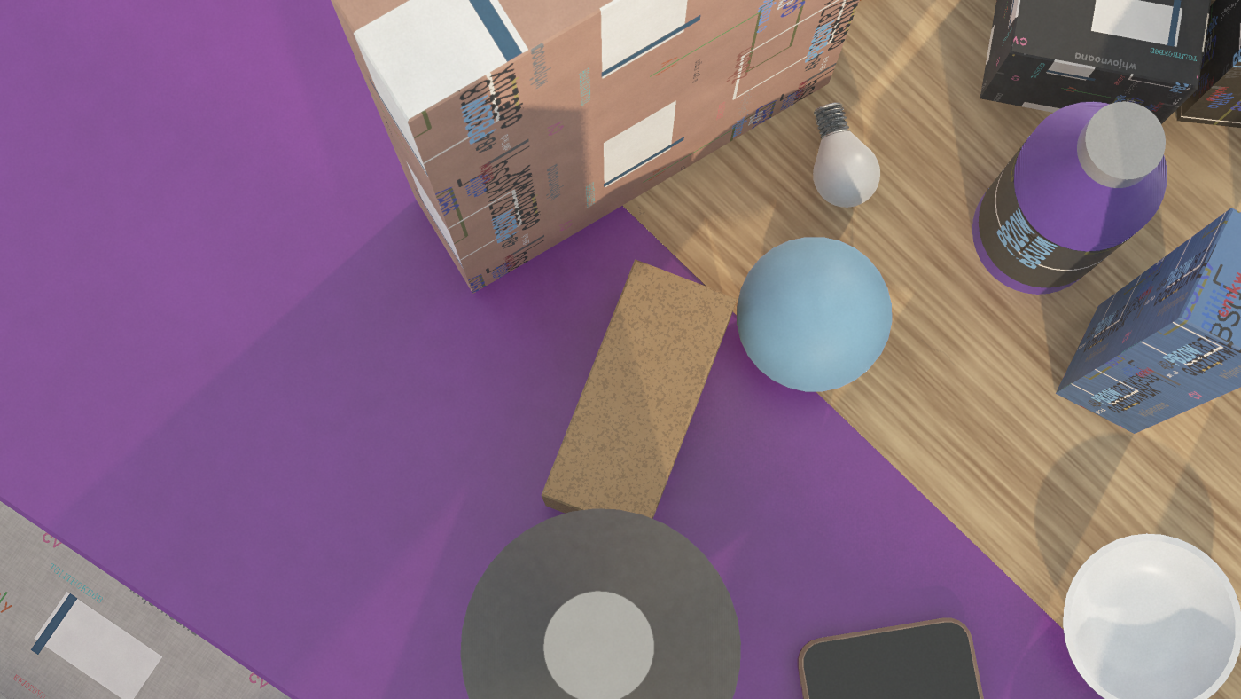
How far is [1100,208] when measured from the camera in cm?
72.4

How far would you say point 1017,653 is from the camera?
0.817 meters

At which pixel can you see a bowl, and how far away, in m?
(1152, 620), 0.815 m

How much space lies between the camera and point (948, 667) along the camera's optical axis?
0.808 m

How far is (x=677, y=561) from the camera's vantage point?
0.576 m

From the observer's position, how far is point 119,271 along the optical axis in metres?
0.843

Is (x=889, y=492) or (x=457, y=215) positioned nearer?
(x=457, y=215)

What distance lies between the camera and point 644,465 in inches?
30.53

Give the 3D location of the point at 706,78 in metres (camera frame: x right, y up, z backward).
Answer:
(0.034, 0.105, -0.727)

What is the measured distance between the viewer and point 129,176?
2.791 ft

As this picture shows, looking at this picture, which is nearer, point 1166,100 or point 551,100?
point 551,100

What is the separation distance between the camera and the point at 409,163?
71.0cm

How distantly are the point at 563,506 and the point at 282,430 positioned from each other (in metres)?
0.138

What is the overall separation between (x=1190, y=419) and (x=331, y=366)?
0.383 metres

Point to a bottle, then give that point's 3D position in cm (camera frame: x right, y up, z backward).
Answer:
(1072,195), at (17.5, 6.0, -72.5)

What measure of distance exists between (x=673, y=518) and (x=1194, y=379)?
0.235 meters

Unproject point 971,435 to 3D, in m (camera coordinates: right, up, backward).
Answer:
(0.156, -0.038, -0.832)

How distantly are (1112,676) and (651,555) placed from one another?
1.054 feet

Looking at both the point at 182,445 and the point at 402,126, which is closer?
the point at 402,126
